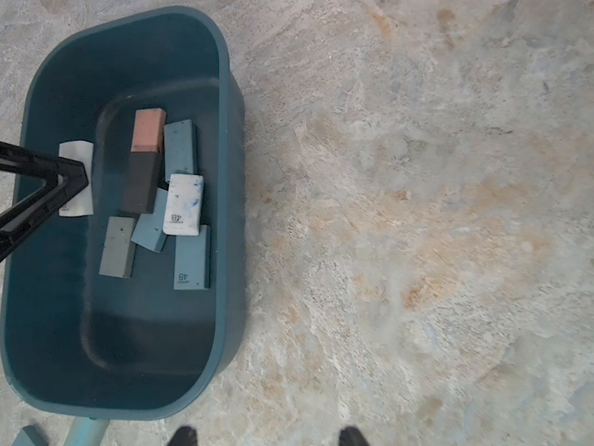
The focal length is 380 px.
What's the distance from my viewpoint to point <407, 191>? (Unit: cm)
26.0 centimetres, roughly.
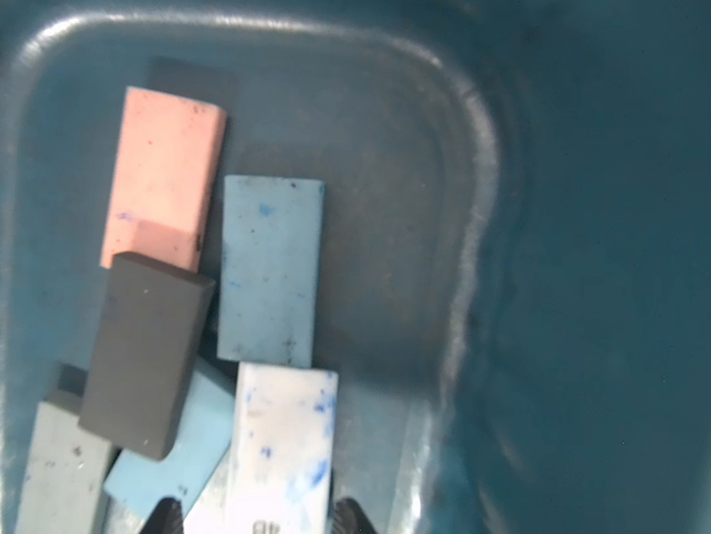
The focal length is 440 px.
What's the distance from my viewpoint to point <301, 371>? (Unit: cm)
10.9 centimetres, roughly.
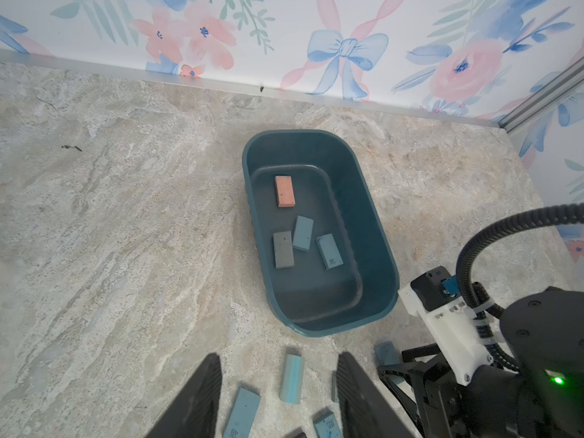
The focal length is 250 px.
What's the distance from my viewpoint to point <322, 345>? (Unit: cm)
30.8 centimetres, roughly.
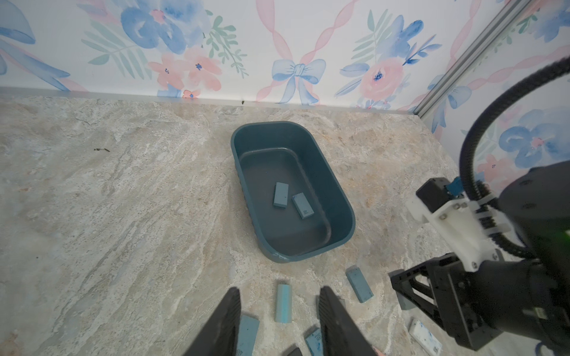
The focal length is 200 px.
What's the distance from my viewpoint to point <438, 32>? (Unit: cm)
52.4 centimetres, roughly.
